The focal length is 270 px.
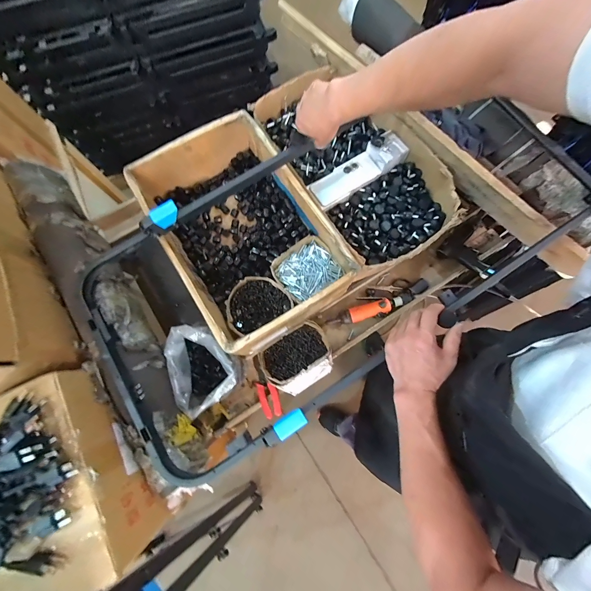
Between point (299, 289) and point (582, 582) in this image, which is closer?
point (582, 582)

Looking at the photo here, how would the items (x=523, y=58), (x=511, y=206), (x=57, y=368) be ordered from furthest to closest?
(x=511, y=206)
(x=57, y=368)
(x=523, y=58)

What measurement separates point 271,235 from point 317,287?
0.21 metres

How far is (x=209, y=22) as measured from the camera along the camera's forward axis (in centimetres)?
105.1

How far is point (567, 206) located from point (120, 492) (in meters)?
1.08

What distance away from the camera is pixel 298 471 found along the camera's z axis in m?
1.30

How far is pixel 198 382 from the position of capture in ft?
2.15

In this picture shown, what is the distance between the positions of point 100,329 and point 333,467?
1.19 meters

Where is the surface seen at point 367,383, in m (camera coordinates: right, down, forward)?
(0.246, 0.300, 0.936)

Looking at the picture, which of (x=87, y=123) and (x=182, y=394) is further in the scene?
(x=87, y=123)

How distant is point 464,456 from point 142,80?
1.56 meters

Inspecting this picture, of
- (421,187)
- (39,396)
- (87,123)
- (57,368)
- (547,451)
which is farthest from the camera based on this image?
(87,123)

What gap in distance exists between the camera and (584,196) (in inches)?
23.58

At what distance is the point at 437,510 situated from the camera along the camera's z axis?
13.27 inches

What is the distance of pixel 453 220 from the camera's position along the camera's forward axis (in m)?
0.65

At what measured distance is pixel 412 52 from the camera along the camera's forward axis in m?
0.34

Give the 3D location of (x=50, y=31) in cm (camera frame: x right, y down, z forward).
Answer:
(-83.9, -90.6, 94.1)

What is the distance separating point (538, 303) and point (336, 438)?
97.5 cm

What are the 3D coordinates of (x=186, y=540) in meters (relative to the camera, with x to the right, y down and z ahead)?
(-0.272, 0.612, 0.685)

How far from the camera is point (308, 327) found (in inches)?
28.65

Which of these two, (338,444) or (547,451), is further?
(338,444)

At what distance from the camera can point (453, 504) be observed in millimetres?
338

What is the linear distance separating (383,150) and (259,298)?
0.52 metres
